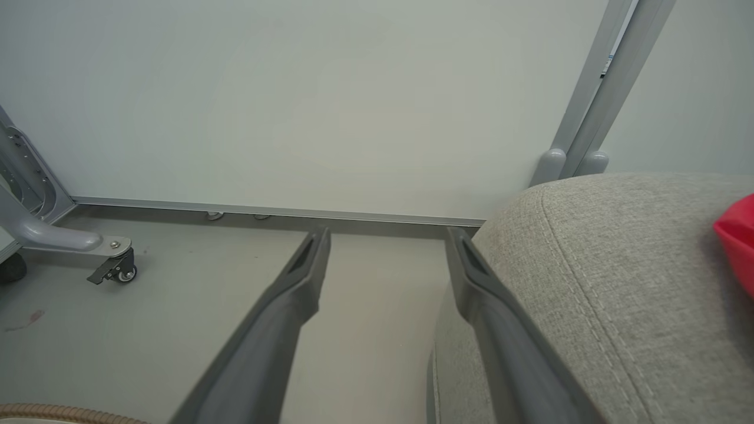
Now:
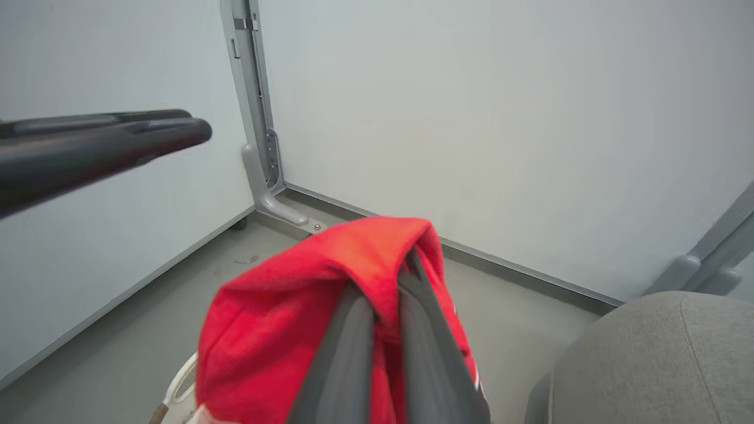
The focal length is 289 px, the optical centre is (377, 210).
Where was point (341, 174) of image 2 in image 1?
[134, 163]
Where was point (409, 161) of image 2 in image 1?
[209, 119]
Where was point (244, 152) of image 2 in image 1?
out of view
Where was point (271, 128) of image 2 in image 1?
[11, 126]
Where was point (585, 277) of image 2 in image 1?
[460, 206]
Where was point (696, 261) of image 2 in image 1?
[561, 154]
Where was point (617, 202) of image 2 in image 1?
[463, 107]
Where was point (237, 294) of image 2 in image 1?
moved
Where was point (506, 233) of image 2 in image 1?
[362, 181]
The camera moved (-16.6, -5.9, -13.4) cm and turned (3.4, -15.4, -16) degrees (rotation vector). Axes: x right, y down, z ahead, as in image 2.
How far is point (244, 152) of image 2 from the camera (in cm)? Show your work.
Match in image 1: out of view, so can't triangulate
Estimated depth ≈ 66.4 cm
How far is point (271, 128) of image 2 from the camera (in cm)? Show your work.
Match in image 1: (11, 126)
Lens distortion: too large to triangulate
Estimated depth ≈ 77.6 cm
